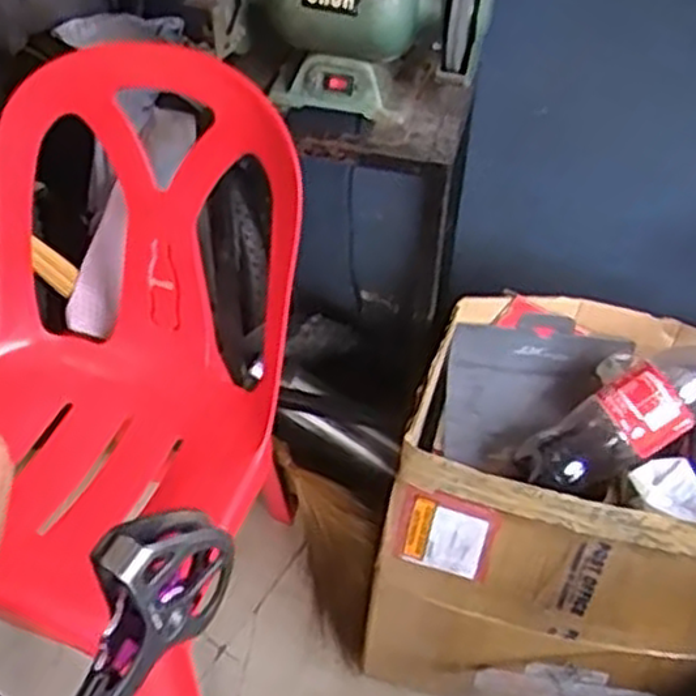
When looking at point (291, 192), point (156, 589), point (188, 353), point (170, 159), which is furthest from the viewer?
point (170, 159)

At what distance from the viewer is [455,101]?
3.342ft

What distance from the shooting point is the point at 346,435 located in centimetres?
138.0

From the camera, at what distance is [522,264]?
129.9 centimetres

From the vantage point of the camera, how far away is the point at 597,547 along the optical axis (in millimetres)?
933

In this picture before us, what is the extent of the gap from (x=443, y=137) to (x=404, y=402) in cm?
58.5

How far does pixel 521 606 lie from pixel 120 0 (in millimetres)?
996

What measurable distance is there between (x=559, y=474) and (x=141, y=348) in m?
0.533

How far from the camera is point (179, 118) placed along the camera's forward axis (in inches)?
47.74

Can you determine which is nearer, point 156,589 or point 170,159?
point 156,589

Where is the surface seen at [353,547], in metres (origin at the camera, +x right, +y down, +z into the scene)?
(0.008, 0.294, 1.320)

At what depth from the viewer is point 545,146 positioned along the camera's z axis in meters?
1.171

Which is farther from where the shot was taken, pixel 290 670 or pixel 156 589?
pixel 290 670

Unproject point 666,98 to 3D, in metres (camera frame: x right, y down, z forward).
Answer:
(0.368, -0.289, 1.014)

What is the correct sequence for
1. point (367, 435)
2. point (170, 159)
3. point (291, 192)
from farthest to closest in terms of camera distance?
point (367, 435) > point (170, 159) > point (291, 192)

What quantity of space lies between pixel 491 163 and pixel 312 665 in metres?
0.754

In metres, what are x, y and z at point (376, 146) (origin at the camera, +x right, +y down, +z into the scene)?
(0.031, -0.218, 0.949)

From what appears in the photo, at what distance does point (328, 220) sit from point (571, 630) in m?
0.688

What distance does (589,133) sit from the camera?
1114 millimetres

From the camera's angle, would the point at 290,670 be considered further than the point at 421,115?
Yes

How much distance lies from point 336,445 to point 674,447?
51.8cm

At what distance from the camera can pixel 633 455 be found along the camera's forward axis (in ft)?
3.320

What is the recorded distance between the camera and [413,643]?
45.19 inches
